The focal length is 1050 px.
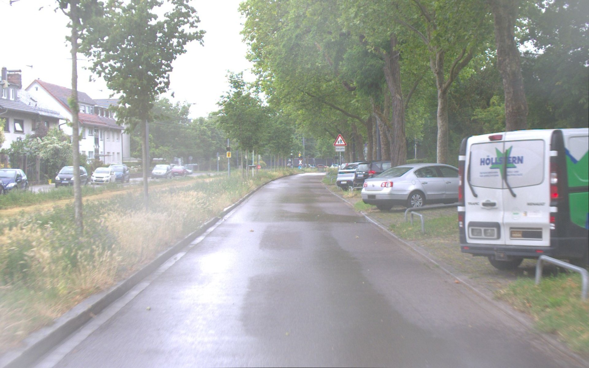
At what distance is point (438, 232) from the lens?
72.5 ft

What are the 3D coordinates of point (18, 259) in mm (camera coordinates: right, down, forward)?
(-3085, 889, 11814)

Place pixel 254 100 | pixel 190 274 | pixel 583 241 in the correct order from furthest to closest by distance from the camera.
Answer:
pixel 254 100, pixel 190 274, pixel 583 241

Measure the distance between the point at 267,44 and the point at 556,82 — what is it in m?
28.7

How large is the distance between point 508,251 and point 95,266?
5.36 metres

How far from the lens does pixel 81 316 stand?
992 cm

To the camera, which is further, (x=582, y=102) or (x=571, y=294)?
(x=582, y=102)

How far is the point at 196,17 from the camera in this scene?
21901 mm

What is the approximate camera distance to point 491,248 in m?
14.1

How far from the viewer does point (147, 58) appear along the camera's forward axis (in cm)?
2110

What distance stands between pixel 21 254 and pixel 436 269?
21.5ft

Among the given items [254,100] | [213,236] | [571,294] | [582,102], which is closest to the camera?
[571,294]

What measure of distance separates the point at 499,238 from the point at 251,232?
10.0 meters

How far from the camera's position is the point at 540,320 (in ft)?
34.1

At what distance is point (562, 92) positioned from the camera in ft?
113

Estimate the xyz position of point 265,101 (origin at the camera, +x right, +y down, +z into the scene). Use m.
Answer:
(-1.86, -5.35, 72.18)

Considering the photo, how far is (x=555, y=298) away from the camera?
1087 centimetres

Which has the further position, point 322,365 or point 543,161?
point 543,161

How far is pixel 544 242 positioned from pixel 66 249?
623 centimetres

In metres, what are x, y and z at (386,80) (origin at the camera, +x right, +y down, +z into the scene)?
(4.60, -4.84, 51.27)

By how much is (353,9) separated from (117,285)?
2359 centimetres

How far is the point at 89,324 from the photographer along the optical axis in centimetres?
980

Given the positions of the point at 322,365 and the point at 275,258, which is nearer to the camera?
the point at 322,365
